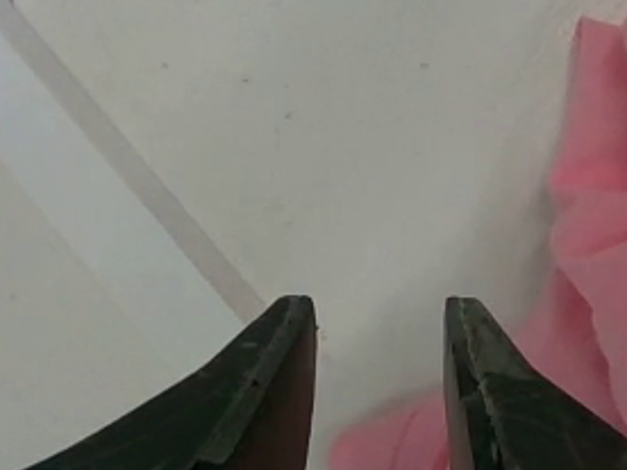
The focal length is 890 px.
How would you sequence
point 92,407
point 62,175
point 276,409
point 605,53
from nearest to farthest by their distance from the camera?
point 276,409, point 605,53, point 62,175, point 92,407

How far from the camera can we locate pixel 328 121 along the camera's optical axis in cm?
26.9

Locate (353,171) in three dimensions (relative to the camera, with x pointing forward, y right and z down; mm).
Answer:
(267, 12, -19)

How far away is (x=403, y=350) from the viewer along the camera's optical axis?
0.877ft

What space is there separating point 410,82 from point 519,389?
173 millimetres

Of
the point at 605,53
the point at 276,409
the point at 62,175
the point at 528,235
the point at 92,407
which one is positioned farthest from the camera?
the point at 92,407

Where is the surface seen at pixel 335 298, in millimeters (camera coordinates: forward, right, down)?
(273, 7, 19)

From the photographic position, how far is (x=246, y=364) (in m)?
0.113

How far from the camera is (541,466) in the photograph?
76mm

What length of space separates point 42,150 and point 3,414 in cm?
9.7

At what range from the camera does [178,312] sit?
0.270m

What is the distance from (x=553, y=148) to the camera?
24.7 cm

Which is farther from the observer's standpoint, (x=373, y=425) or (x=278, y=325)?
(x=373, y=425)

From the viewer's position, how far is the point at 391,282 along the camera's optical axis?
26.7 cm

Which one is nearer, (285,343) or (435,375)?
(285,343)

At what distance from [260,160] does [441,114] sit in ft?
0.192

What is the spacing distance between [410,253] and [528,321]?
4.0 cm

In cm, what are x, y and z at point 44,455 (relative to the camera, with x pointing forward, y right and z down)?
(31.2, -9.0, 7.5)

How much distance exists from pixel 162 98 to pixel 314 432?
115 millimetres

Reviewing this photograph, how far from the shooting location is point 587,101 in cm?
21.6

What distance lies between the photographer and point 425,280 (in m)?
0.263

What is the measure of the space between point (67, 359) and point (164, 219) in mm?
68

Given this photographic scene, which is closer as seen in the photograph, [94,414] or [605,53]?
[605,53]
